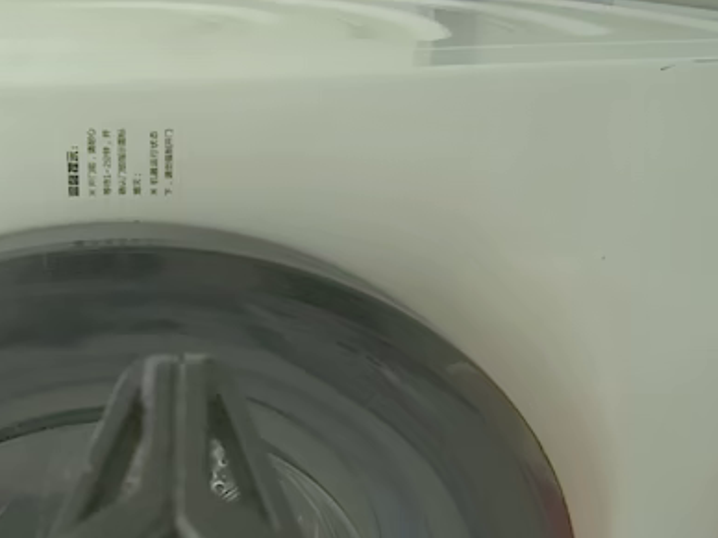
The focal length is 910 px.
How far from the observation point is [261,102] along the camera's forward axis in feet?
1.356

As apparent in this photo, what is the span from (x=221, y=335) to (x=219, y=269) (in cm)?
3.1

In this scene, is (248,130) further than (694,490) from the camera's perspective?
No

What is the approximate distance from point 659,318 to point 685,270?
2.7cm

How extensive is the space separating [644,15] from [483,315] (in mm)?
271

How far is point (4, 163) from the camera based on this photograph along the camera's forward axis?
385 millimetres

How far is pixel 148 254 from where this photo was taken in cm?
38.2

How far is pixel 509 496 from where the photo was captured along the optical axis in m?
0.464

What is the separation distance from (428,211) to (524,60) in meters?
0.084

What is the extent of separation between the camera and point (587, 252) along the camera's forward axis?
47.9cm

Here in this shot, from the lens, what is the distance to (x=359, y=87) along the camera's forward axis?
0.425 m

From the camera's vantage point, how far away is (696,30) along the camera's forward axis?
0.569m

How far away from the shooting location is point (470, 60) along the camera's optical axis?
1.474 feet

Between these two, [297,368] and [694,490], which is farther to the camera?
[694,490]

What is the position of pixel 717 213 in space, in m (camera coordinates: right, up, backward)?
(0.176, 0.026, -0.494)

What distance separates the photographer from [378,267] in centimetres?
44.8

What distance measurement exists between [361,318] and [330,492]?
4.06 inches

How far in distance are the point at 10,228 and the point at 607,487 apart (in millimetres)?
349

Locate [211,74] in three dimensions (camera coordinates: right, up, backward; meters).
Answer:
(-0.066, 0.086, -0.411)

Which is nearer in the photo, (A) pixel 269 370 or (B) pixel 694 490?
(A) pixel 269 370

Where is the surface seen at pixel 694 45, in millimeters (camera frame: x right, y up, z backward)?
(168, 112, -511)
